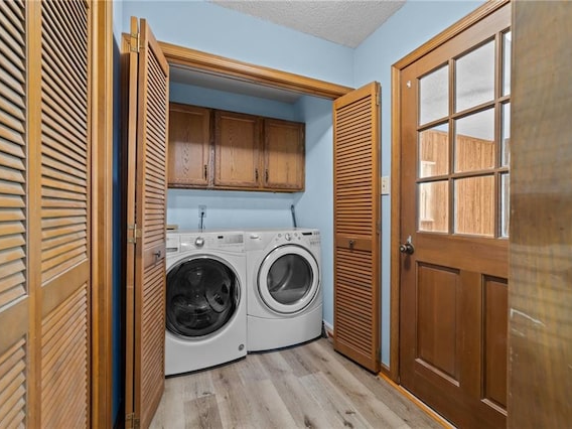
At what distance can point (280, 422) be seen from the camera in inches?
56.2

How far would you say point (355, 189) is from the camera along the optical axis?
1.97 meters

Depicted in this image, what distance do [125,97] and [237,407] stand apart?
1765 millimetres

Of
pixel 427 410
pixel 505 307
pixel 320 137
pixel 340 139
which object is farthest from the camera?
pixel 320 137

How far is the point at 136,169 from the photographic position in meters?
1.18

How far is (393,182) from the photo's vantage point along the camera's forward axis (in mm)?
1754

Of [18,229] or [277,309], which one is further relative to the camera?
[277,309]

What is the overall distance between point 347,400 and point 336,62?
7.38ft

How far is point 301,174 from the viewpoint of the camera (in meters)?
2.90

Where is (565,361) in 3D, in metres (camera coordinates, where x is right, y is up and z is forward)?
(0.38, -0.20, 0.39)

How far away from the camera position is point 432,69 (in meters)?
1.54

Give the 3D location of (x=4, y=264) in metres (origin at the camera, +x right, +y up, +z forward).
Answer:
(-0.55, -0.10, 0.52)

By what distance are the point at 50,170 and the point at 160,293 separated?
96 centimetres

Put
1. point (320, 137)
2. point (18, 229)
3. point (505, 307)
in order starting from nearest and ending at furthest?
1. point (18, 229)
2. point (505, 307)
3. point (320, 137)

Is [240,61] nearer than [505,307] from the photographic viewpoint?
No

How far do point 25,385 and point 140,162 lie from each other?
2.79 ft

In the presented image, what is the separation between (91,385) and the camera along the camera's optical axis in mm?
1057

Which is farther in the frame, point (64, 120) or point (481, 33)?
point (481, 33)

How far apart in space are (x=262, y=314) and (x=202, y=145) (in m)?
1.58

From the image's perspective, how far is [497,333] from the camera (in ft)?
4.07

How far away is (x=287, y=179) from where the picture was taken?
285 cm

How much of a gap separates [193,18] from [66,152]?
4.09 ft

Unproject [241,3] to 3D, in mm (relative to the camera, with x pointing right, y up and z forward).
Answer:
(-274, 1280, 1661)
